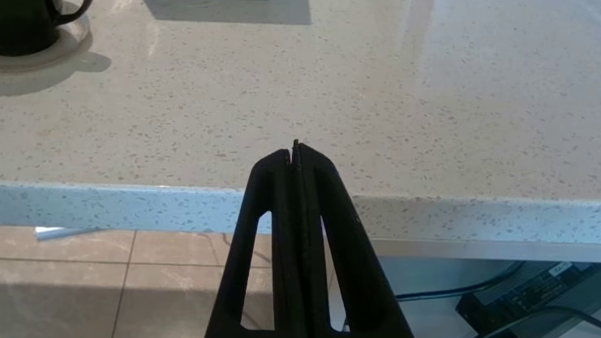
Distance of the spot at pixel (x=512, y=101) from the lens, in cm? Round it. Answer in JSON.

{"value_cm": 40}

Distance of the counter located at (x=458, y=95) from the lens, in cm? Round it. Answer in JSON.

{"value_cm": 40}

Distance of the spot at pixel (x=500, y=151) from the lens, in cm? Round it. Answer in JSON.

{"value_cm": 36}

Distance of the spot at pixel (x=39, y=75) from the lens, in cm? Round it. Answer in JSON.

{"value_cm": 37}

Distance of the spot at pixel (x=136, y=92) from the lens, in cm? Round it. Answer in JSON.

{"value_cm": 37}

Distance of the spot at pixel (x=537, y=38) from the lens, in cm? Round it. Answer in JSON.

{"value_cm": 47}

